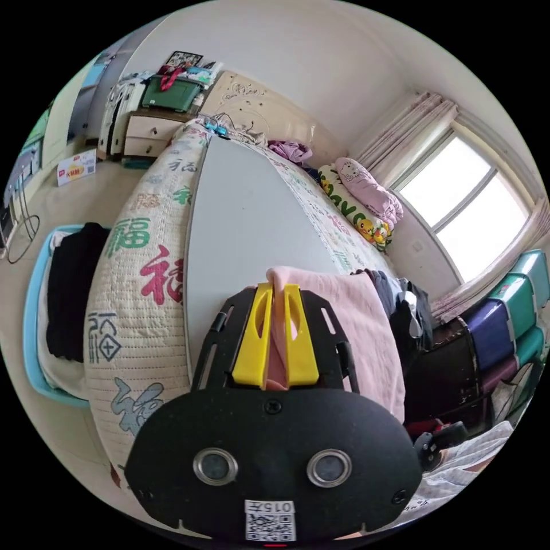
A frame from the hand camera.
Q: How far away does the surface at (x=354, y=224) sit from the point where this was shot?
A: About 129.3 cm
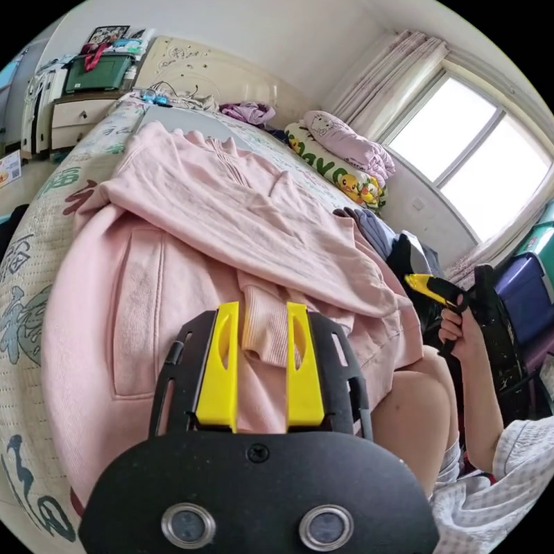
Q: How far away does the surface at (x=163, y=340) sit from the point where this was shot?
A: About 11.7 cm
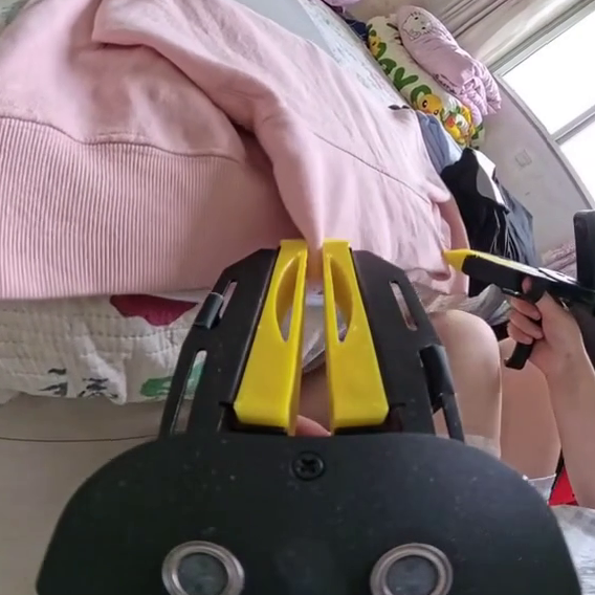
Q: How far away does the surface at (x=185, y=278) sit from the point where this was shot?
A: About 15.8 cm
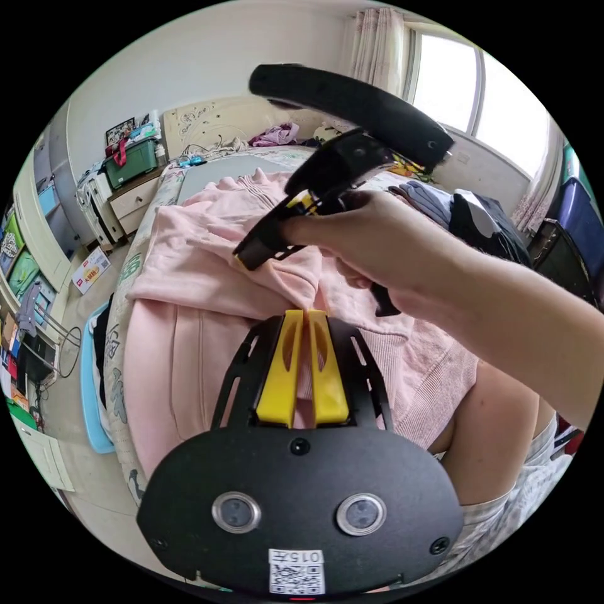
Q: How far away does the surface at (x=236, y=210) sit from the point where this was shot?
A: About 36.6 cm
